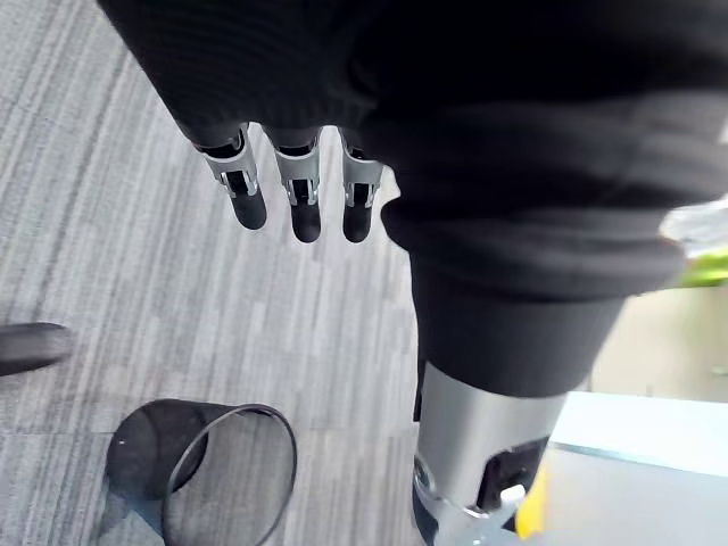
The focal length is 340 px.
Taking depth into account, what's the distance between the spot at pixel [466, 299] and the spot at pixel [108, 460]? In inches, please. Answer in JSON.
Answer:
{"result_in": 26.8}
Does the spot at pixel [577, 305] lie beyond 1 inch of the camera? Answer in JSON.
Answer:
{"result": true}
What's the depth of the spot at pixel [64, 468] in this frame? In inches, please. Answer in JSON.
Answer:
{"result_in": 19.1}
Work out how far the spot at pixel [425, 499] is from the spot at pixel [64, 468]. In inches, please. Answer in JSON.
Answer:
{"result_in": 24.7}
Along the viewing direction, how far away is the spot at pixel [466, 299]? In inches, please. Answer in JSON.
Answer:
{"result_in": 2.7}
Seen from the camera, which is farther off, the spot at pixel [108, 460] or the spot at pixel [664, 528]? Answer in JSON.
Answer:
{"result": "spot at pixel [664, 528]"}
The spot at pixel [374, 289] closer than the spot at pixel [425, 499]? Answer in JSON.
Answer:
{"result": false}
